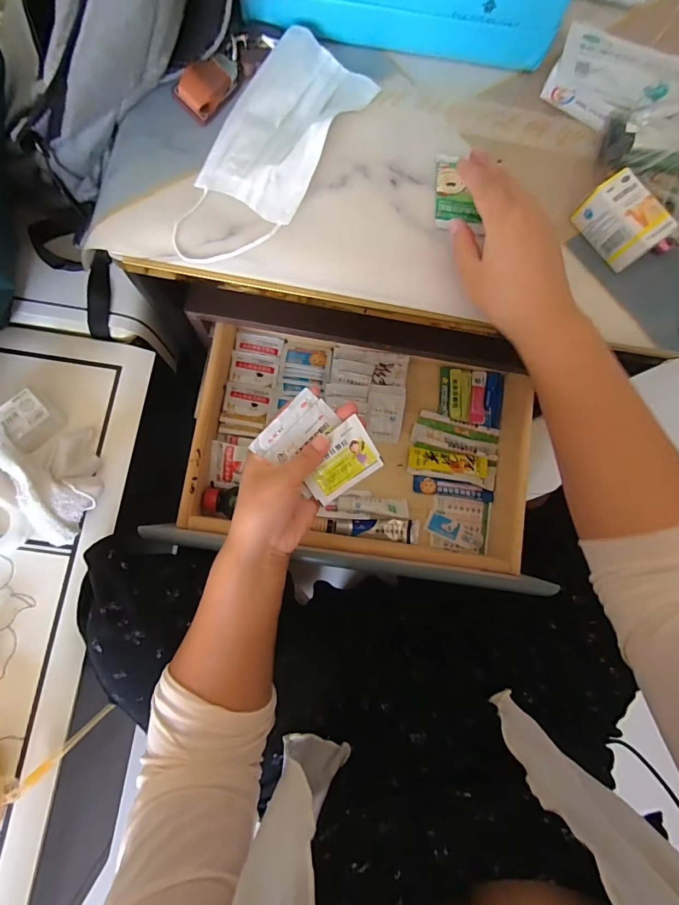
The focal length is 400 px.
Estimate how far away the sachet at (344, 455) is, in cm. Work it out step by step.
Edge pixels: (305, 485), (371, 439)
Physical size: about 6.8 cm
Apparent size = sqrt((371 - 305)^2 + (485 - 439)^2) = 80 px
Depth = focal length * physical size / apparent size = 400 * 6.8 / 80 = 34.0 cm
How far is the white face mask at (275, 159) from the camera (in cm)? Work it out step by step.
Edge pixels: (332, 55), (188, 265)
Physical size: about 21.3 cm
Apparent size = sqrt((332 - 188)^2 + (265 - 55)^2) = 255 px
Depth = focal length * physical size / apparent size = 400 * 21.3 / 255 = 33.4 cm
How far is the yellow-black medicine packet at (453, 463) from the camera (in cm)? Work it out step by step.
Edge pixels: (407, 459), (489, 470)
Physical size: about 11.4 cm
Apparent size = sqrt((489 - 407)^2 + (470 - 459)^2) = 83 px
Depth = focal length * physical size / apparent size = 400 * 11.4 / 83 = 54.9 cm
